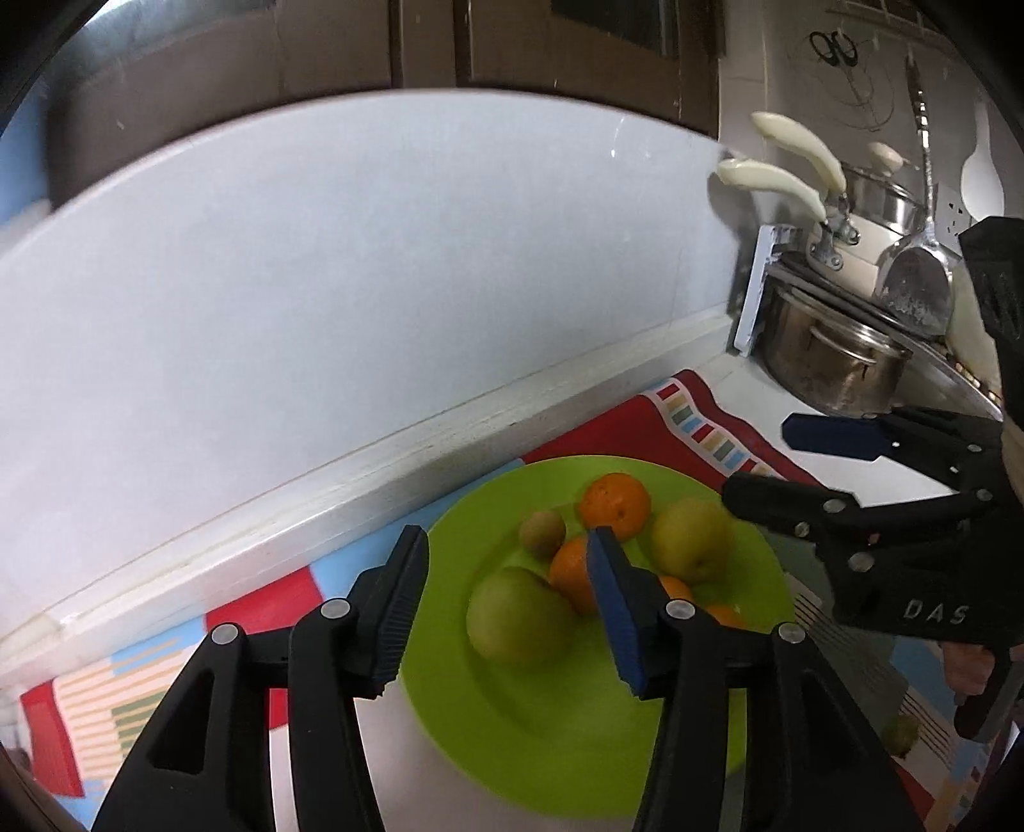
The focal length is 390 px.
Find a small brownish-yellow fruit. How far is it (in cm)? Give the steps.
Location: (542, 532)
Edge pixels: (528, 551), (558, 512)
Apparent size = √((558 - 528)² + (551 - 512)²) = 49 px
True size ≈ 2.8 cm
Distance = focal length × true size / apparent size = 390 × 2.8 / 49 = 22.3 cm
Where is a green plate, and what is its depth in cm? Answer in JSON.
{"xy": [556, 738], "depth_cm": 14.2}
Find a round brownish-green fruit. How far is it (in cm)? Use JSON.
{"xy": [517, 619], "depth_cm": 15.5}
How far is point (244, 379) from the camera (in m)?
0.156
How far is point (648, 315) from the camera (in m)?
0.319
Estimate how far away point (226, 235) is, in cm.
11.7
